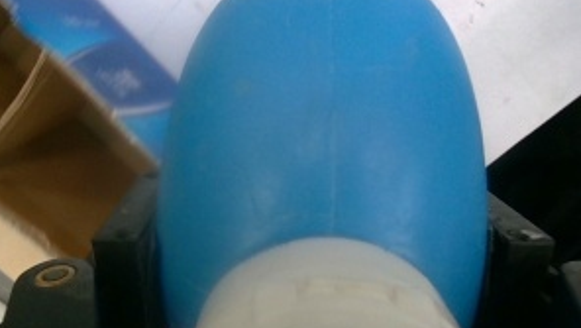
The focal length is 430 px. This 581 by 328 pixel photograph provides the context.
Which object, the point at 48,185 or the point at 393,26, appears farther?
the point at 48,185

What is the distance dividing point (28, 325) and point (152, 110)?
0.23m

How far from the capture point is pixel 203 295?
7.1cm

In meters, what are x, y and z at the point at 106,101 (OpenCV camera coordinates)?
(-0.101, -0.035, 0.228)

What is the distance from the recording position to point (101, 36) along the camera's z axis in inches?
11.60

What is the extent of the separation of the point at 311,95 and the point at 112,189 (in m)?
0.32

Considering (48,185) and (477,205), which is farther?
(48,185)

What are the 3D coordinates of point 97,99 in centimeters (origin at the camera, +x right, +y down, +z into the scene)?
(-10.5, -3.5, 22.4)

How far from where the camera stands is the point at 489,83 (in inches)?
15.33

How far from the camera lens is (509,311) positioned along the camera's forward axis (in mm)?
82

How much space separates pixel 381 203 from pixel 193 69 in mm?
42

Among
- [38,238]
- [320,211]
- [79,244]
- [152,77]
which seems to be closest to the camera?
[320,211]

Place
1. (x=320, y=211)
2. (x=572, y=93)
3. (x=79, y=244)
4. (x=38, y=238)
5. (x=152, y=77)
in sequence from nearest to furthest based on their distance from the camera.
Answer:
1. (x=320, y=211)
2. (x=38, y=238)
3. (x=79, y=244)
4. (x=152, y=77)
5. (x=572, y=93)

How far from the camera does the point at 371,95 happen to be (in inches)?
2.88

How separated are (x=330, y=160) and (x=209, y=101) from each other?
2.4 cm

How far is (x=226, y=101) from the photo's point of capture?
73mm

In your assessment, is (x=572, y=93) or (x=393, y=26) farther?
(x=572, y=93)

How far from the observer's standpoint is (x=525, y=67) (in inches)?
15.23

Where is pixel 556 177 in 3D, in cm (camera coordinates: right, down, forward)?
(30.3, 1.6, 50.9)

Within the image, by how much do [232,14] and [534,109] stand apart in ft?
1.28

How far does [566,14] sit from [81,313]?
17.07 inches

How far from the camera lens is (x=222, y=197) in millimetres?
70

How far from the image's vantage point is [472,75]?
1.268 ft
